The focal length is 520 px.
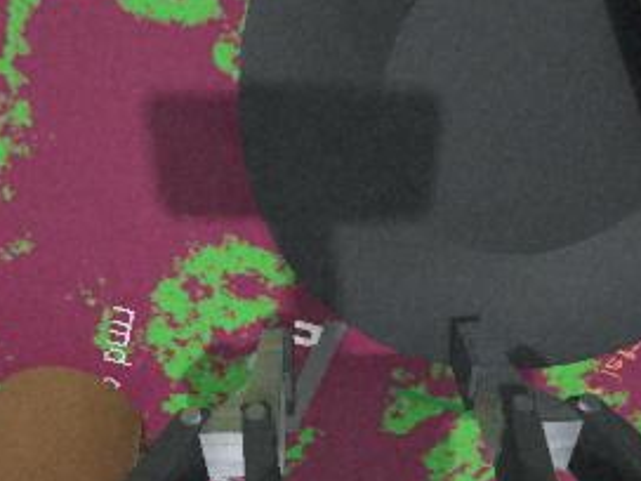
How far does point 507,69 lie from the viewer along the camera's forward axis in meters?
0.129

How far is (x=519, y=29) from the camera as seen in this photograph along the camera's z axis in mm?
125

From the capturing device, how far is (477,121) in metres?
0.135

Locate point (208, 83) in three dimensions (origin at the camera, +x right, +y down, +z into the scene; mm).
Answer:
(-27, -38, 133)

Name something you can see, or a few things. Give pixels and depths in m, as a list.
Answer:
- plate [524, 100]: 0.132 m

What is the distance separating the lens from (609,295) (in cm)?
15.1

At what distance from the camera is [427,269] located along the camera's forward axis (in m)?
0.149

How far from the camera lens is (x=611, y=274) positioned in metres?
0.150

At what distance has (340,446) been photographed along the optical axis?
196 millimetres

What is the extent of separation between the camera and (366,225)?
0.141 metres
